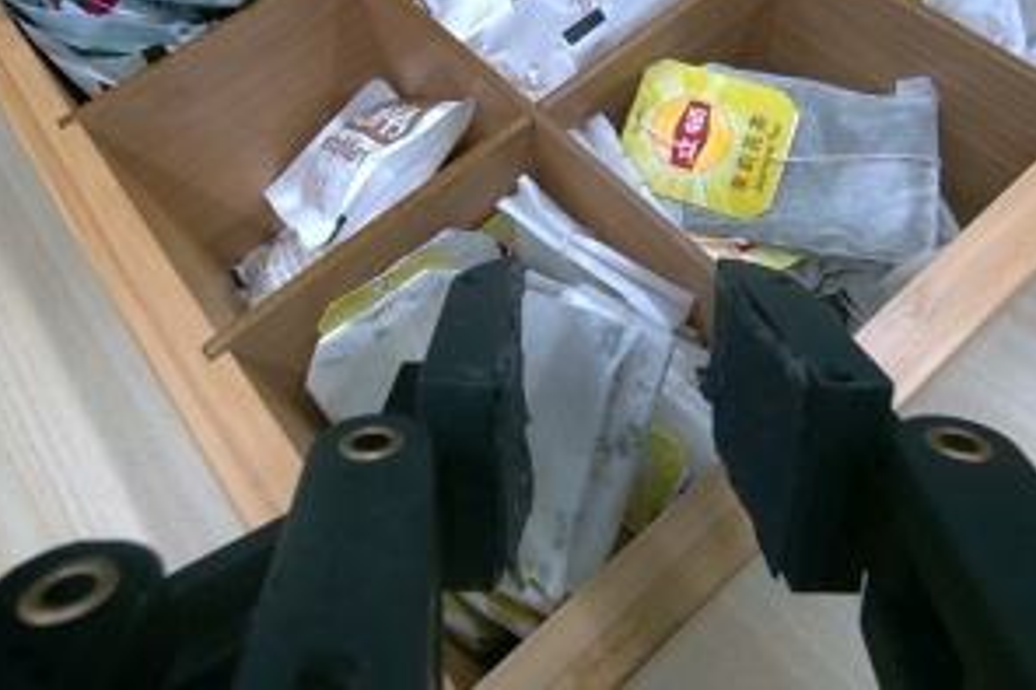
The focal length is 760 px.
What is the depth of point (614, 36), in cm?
15.2
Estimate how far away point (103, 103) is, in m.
0.158
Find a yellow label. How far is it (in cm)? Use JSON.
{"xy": [708, 127], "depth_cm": 15.1}
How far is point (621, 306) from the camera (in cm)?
13.4
